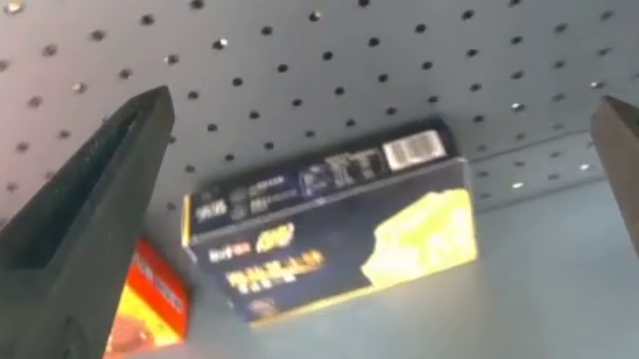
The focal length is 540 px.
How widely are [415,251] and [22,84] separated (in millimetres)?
238

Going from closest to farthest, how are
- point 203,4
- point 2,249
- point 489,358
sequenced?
point 2,249 → point 203,4 → point 489,358

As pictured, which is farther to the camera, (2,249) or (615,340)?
(615,340)

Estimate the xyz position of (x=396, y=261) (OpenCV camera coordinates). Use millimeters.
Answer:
(49, 51, 348)

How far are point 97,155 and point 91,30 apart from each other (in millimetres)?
180

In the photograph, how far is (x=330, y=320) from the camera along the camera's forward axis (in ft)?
1.20

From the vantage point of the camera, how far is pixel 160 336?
0.37 meters

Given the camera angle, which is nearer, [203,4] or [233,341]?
[203,4]

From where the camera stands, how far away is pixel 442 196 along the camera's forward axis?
0.31m

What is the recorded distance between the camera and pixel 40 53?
26.0 centimetres

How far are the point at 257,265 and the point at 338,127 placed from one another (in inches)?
3.72

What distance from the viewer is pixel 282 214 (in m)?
0.30

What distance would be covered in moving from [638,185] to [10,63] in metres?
0.27

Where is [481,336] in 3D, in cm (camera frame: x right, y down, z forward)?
(9.9, 9.5, 33.3)

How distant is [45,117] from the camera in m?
0.29

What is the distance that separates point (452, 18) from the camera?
0.901ft

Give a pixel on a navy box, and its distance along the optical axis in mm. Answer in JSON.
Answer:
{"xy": [331, 221], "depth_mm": 309}

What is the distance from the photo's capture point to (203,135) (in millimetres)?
311
